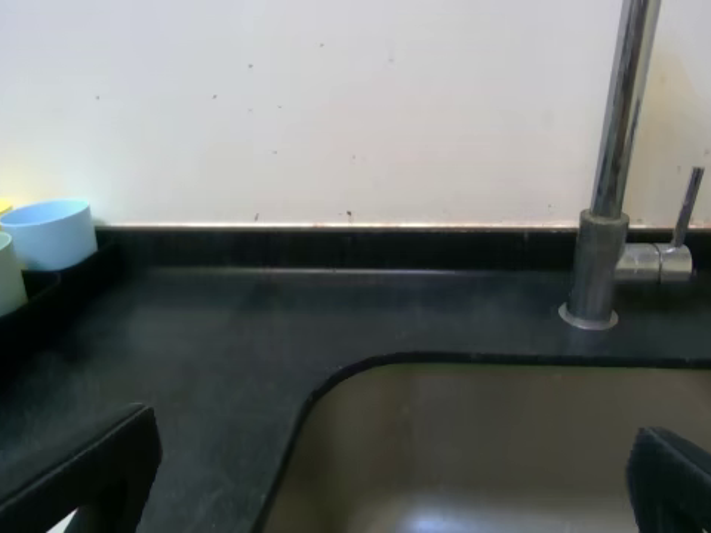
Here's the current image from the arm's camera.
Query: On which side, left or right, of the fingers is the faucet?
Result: Right
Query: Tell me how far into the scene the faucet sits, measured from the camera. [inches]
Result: About 15.1 inches
